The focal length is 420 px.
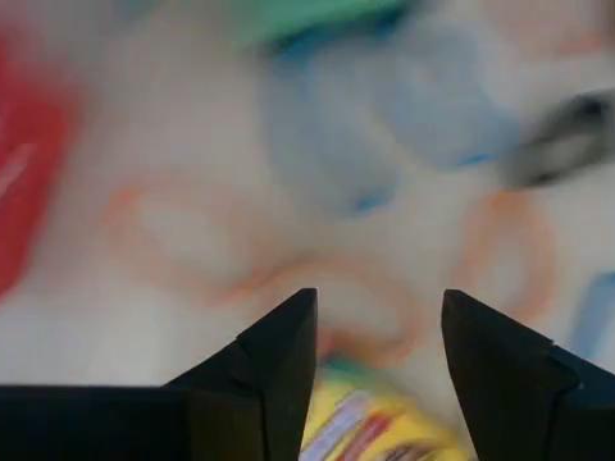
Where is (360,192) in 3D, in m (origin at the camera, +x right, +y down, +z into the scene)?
(0.024, -0.017, 0.186)

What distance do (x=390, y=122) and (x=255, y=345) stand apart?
13.8cm

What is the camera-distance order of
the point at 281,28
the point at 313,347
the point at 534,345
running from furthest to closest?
1. the point at 281,28
2. the point at 313,347
3. the point at 534,345

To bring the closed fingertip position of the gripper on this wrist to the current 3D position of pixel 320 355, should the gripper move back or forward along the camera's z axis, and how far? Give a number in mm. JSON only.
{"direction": "forward", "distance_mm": 81}

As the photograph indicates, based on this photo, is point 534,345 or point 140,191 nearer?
point 534,345

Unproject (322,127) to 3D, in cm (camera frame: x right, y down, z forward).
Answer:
(0.7, -4.5, 18.3)

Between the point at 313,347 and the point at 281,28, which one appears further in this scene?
the point at 281,28

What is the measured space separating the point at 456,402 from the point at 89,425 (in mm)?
192

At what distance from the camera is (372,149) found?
0.604ft

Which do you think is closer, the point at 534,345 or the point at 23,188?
the point at 534,345

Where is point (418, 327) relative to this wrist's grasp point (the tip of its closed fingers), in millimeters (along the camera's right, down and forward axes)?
(34, 25, 82)

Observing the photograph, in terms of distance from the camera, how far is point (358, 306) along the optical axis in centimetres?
19.0

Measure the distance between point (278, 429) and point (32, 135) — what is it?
17.2 centimetres

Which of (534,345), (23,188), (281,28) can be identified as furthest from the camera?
(23,188)

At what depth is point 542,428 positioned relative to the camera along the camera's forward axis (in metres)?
0.060

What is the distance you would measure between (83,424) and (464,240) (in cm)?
17.6

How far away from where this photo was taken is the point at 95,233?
18.7 cm

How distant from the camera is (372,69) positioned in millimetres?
181

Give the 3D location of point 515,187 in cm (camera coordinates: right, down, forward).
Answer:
(9.7, -2.0, 18.5)

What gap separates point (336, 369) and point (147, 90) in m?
0.147

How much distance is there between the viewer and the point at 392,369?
0.629ft

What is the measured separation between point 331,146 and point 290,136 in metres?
0.019

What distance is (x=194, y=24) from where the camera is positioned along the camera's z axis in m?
0.180

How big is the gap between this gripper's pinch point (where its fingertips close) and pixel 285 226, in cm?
8.6

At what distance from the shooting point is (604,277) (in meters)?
0.189

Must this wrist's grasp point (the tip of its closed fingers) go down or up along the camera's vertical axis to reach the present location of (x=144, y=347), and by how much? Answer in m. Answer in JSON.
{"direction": "down", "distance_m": 0.033}

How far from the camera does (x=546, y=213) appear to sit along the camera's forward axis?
186 millimetres
